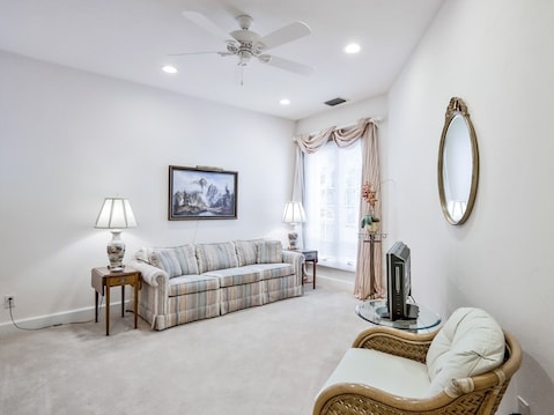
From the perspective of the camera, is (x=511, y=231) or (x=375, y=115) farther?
(x=375, y=115)

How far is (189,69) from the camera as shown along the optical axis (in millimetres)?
3803

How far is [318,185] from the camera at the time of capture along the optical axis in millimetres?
5580

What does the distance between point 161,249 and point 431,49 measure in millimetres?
3614

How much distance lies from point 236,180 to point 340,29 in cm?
286

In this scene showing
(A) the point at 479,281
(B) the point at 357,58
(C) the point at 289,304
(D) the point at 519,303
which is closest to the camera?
(D) the point at 519,303

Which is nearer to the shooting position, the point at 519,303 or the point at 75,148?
the point at 519,303

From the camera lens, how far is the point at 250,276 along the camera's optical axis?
4.28 metres

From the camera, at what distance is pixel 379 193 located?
4.54 m

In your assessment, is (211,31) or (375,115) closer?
(211,31)

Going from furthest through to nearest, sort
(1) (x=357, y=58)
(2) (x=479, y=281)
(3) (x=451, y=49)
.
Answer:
1. (1) (x=357, y=58)
2. (3) (x=451, y=49)
3. (2) (x=479, y=281)

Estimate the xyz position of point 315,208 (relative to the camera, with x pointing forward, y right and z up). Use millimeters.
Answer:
(5626, 676, -23)

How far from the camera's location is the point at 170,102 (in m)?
4.57

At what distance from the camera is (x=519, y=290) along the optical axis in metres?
1.45

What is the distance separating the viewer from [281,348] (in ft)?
9.94

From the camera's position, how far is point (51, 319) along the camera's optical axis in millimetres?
3703

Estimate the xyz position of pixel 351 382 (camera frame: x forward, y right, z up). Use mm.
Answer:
(1503, 348, -811)

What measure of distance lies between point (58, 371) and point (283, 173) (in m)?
4.03

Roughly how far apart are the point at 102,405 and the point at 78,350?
1070 mm

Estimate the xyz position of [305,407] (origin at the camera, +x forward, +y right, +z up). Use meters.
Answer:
(2.11, 0.19, -1.29)

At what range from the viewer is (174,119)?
4611 millimetres

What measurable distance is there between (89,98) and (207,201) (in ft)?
6.21

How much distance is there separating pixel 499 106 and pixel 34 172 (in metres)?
4.21
